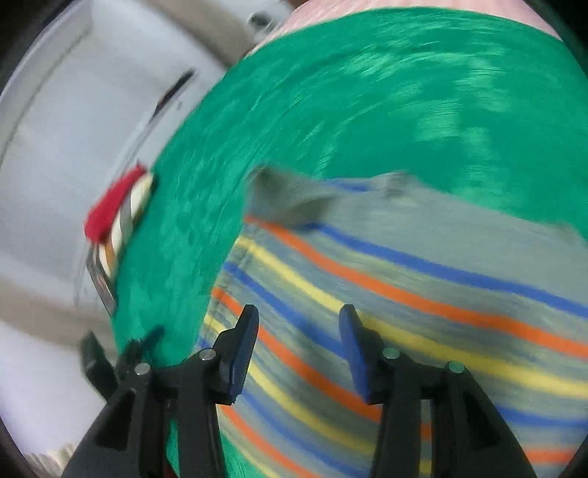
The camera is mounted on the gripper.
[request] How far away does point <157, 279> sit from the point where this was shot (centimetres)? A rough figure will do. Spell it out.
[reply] Thirty-two centimetres.
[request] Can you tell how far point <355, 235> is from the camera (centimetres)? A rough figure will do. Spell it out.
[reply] Sixteen centimetres.
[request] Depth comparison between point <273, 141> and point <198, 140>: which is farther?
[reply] Point <198, 140>.
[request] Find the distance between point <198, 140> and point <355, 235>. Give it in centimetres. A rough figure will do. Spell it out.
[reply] Forty-six centimetres.
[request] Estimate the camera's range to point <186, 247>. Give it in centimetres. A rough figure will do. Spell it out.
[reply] Twenty-nine centimetres.
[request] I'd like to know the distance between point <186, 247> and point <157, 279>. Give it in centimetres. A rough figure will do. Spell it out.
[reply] Nine centimetres.
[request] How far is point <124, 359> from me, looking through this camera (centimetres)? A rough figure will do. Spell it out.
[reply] Twenty-two centimetres.
